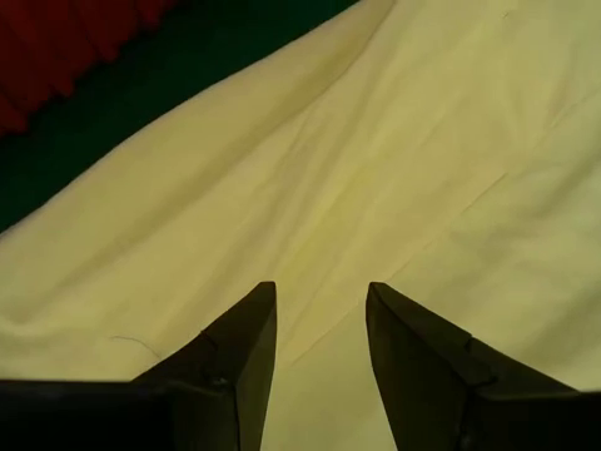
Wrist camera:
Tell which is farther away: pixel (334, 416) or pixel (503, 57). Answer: pixel (503, 57)
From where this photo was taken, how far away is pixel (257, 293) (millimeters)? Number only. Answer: 94
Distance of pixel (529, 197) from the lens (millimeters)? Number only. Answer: 221
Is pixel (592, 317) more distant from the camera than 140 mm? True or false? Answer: true
